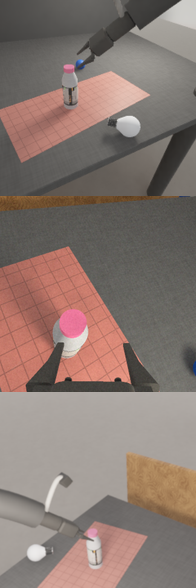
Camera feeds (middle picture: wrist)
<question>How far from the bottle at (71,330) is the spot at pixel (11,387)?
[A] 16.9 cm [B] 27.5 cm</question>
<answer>[A] 16.9 cm</answer>
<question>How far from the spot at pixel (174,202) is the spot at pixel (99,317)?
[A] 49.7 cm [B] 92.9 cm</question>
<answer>[A] 49.7 cm</answer>
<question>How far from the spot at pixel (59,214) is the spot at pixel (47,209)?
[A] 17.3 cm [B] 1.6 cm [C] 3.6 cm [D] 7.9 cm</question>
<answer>[C] 3.6 cm</answer>
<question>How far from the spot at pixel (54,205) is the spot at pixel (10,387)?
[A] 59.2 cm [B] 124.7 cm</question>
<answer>[A] 59.2 cm</answer>
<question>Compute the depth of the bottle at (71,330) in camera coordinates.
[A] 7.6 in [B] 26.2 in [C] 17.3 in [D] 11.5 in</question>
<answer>[A] 7.6 in</answer>
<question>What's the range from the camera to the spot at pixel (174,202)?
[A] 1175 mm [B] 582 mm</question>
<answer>[B] 582 mm</answer>
